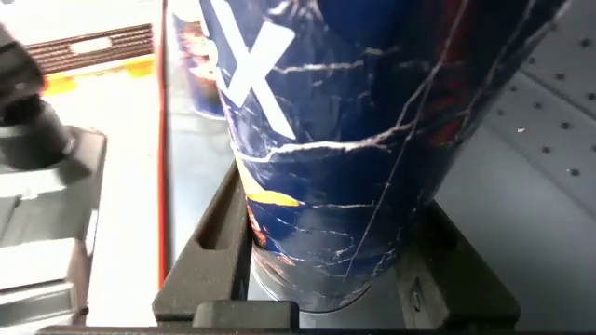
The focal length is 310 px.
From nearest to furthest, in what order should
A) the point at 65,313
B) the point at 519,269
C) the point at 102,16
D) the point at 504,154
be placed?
the point at 519,269
the point at 504,154
the point at 65,313
the point at 102,16

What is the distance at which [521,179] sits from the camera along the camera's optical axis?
238 millimetres

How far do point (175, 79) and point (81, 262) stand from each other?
0.243m

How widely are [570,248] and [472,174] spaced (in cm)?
7.6

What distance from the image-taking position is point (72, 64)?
2.051 ft

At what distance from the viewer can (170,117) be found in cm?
30.8

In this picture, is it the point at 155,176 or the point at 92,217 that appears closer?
the point at 155,176

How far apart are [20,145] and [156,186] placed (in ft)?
0.856

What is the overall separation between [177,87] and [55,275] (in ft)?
0.798

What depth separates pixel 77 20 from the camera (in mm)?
578

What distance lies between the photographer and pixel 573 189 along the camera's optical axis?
223mm

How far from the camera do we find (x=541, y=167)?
0.788ft

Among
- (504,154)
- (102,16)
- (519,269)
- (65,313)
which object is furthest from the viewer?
(102,16)

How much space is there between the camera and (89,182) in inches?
16.50

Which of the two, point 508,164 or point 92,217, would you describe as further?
point 92,217

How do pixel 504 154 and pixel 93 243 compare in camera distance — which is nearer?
pixel 504 154

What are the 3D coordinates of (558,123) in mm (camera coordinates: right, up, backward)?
(193, 32, -222)

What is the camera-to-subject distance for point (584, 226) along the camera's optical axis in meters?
0.210

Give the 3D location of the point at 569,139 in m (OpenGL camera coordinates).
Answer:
(0.197, 0.020, -0.218)

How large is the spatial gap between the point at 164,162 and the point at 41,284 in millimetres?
209

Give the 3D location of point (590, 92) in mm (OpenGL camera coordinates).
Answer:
(194, 49, -199)

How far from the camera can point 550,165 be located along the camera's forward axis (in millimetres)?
234

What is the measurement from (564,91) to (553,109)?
1.5cm
